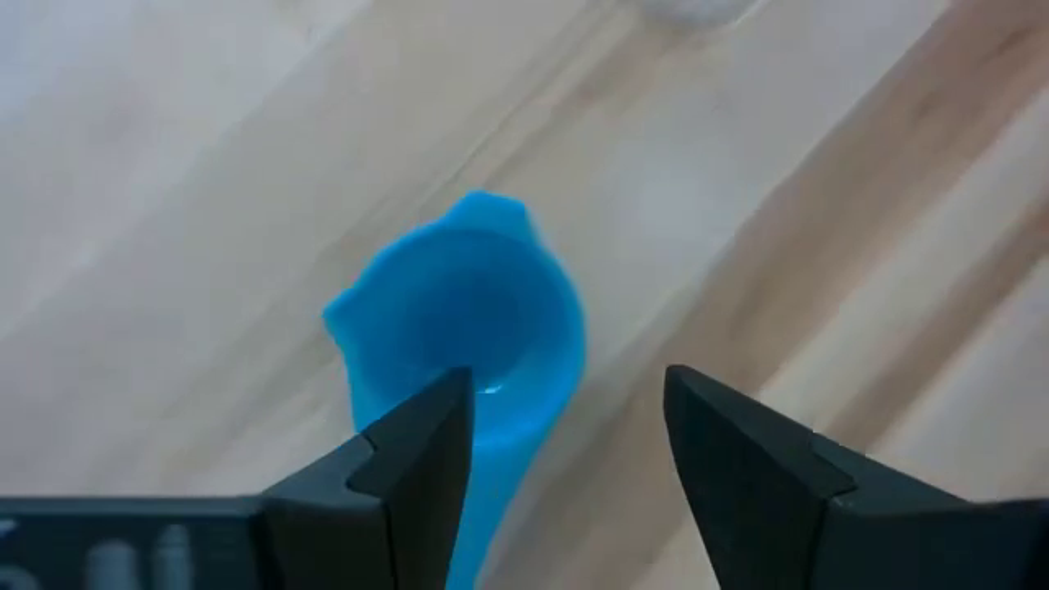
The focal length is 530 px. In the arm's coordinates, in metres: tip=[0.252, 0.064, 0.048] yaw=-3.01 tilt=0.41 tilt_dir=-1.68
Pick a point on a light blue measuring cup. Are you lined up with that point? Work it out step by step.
Light blue measuring cup: pixel (467, 328)
Going straight down, the gripper lands at: (552, 375)
Error right in the picture ≈ -0.023 m
Error up in the picture ≈ 0.013 m
Picture right, in the arm's axes = (cos(yaw), sin(yaw)) = (cos(-3.01), sin(-3.01)) = (-0.991, -0.131)
Picture up, in the arm's axes = (-sin(yaw), cos(yaw)) = (0.131, -0.991)
Move = error right · picture right + error up · picture up = -0.023 · (-0.991, -0.131) + 0.013 · (0.131, -0.991) = (0.024, -0.010) m
Goal = tip + move = (0.252, 0.064) + (0.024, -0.010) = (0.276, 0.054) m
Distance to move = √(0.024² + (-0.010)²) = 0.026 m
Lined up (within 0.02 m)? 0.026 ≥ 0.02, so no
